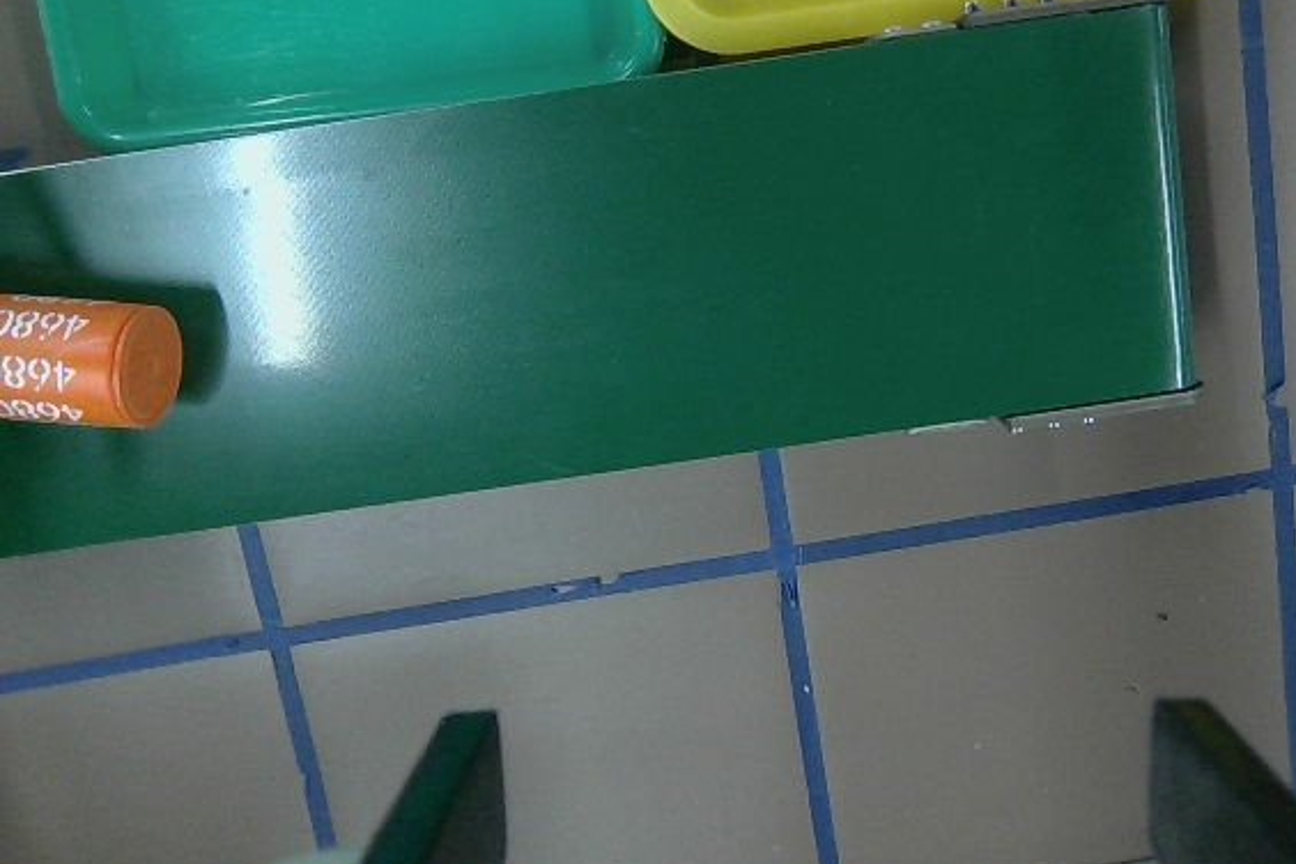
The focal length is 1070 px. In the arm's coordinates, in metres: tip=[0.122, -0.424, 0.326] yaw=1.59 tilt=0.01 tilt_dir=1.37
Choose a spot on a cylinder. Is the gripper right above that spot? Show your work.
Cylinder: at (83, 361)
Spot straight below the gripper: (764, 416)
Gap right in the image: about -0.246 m
Gap up in the image: about 0.032 m
Image right, in the arm's axes = (cos(yaw), sin(yaw)) = (cos(1.59), sin(1.59)) = (-0.019, 1.000)
Image up, in the arm's axes = (-sin(yaw), cos(yaw)) = (-1.000, -0.019)
Move = gap right * image right + gap up * image up = -0.246 * (-0.019, 1.000) + 0.032 * (-1.000, -0.019) = (-0.027, -0.247) m
Goal = tip + move = (0.122, -0.424) + (-0.027, -0.247) = (0.095, -0.671) m
Length of the move = sqrt((-0.027)^2 + (-0.247)^2) = 0.248 m
Lined up (within 0.02 m)? 0.248 >= 0.02, so no
